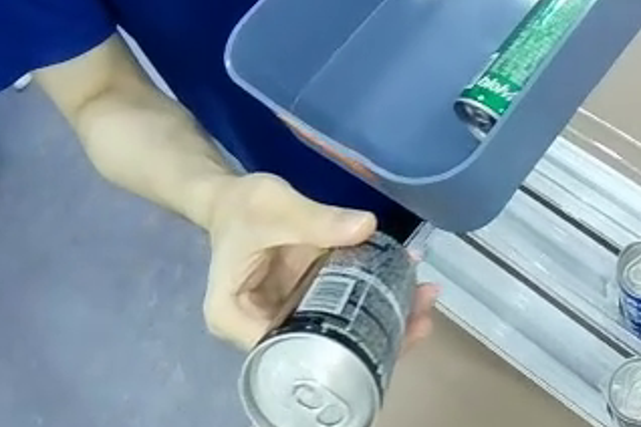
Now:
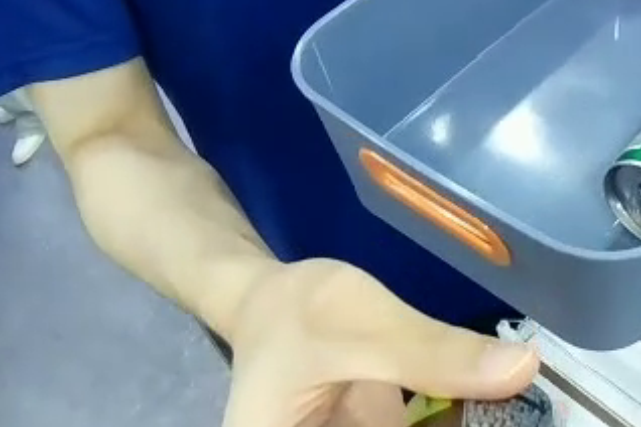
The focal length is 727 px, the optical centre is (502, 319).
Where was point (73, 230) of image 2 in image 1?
[78, 144]
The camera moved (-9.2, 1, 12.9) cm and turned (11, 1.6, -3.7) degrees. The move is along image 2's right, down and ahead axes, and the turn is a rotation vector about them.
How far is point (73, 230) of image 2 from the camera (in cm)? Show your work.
In image 1: (78, 144)
Lens distortion: too large to triangulate
Estimated depth ≈ 202.3 cm
